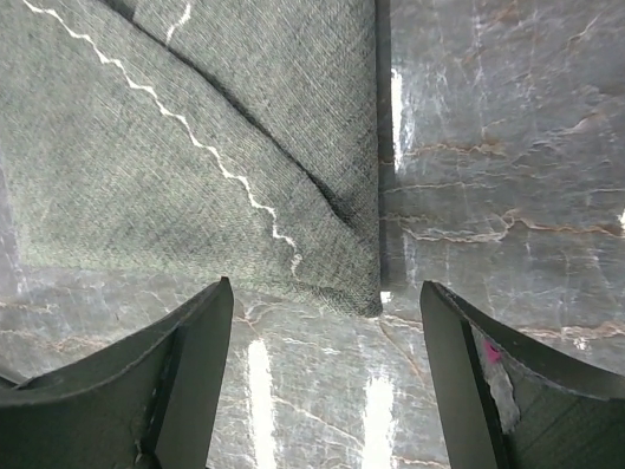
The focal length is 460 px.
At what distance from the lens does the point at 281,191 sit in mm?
175

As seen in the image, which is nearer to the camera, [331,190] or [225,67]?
[331,190]

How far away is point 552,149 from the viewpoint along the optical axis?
0.14 metres

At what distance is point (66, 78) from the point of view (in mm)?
241

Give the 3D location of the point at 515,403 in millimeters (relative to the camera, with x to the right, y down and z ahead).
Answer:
(34, 28, 75)

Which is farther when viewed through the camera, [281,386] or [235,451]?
[235,451]

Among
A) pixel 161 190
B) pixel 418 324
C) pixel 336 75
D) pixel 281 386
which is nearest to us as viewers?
pixel 336 75

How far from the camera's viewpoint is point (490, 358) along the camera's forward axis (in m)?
0.09

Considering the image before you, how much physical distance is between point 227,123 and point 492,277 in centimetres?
11.8

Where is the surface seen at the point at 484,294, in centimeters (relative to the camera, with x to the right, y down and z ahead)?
(6.3, 2.2, 16.7)

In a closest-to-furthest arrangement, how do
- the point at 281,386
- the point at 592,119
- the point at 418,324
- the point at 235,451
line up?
1. the point at 592,119
2. the point at 418,324
3. the point at 281,386
4. the point at 235,451

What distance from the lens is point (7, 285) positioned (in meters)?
0.35

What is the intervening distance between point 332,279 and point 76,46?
0.18 meters

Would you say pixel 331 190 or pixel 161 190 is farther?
pixel 161 190

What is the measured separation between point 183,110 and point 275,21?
5.8 centimetres

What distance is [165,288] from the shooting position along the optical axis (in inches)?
10.13

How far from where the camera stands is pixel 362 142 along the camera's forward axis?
0.16 metres

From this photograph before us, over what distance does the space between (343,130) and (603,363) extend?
0.12 meters

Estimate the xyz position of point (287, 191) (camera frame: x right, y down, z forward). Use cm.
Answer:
(-0.9, -1.6, 17.3)

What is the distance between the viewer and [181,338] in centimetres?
10.1

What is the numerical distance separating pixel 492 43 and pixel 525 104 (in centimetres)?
2.2

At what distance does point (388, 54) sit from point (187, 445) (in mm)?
134

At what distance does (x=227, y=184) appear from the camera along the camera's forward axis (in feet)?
0.63
